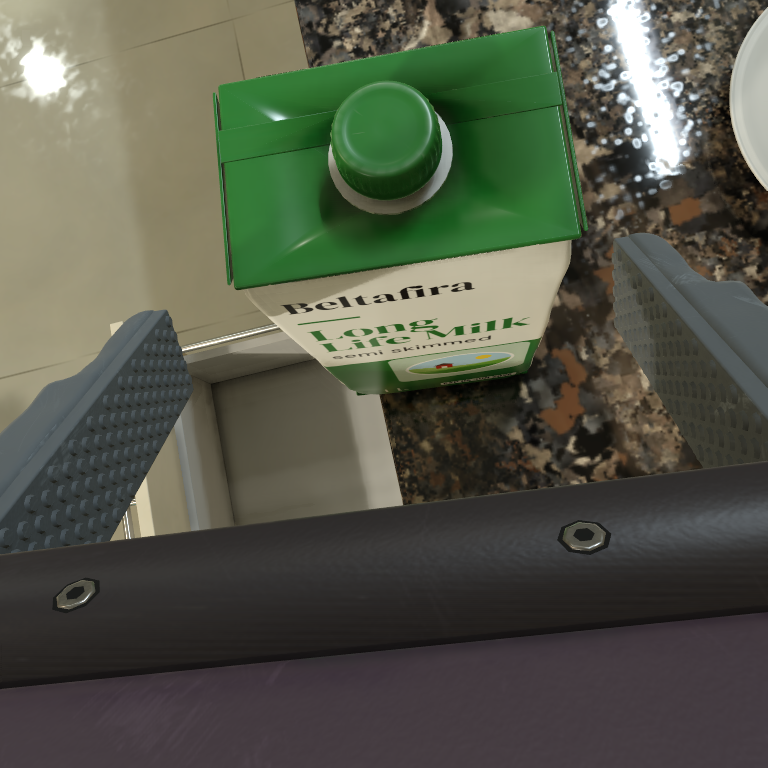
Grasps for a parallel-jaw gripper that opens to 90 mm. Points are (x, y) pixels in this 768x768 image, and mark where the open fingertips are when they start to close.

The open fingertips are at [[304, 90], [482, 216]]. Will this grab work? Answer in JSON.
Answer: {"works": true}

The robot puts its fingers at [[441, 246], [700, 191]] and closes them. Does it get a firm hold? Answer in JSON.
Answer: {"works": false, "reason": "misses"}

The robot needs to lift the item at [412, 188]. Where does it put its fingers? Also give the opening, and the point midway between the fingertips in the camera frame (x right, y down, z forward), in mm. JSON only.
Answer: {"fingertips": [[294, 181], [485, 126]], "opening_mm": 50, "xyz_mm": [1, -58, 183]}

